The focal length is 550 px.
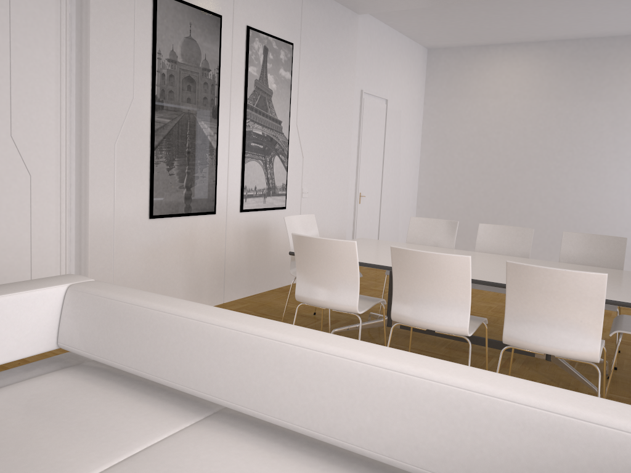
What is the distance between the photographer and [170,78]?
4.42 m

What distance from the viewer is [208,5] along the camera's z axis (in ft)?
15.5

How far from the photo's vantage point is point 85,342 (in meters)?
2.07

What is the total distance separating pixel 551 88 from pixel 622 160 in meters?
1.53

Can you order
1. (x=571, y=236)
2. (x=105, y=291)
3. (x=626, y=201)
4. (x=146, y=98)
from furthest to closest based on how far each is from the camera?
1. (x=626, y=201)
2. (x=571, y=236)
3. (x=146, y=98)
4. (x=105, y=291)

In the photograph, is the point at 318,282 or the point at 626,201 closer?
the point at 318,282

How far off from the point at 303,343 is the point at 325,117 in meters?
5.22

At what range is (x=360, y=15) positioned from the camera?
740 centimetres

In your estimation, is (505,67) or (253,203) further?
(505,67)

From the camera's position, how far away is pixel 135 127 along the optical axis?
4195 mm

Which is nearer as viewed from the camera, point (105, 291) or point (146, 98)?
point (105, 291)

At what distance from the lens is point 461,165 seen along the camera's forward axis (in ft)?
30.9

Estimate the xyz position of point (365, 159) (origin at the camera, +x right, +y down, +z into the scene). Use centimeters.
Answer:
(73, -95, 791)

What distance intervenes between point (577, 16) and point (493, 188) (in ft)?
9.64

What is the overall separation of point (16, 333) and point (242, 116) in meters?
3.57

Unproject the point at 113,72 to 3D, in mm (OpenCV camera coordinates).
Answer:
(-1473, -1112, 3976)

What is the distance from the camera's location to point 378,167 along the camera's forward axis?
27.2 feet

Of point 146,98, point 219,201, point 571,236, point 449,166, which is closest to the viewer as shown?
point 146,98

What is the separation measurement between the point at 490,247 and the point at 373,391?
3697mm

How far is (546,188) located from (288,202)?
15.8 ft

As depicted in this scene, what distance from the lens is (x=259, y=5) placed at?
5.31 metres

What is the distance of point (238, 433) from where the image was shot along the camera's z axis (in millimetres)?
1707

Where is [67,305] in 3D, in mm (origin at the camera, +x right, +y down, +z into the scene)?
(-975, 315, 2147)
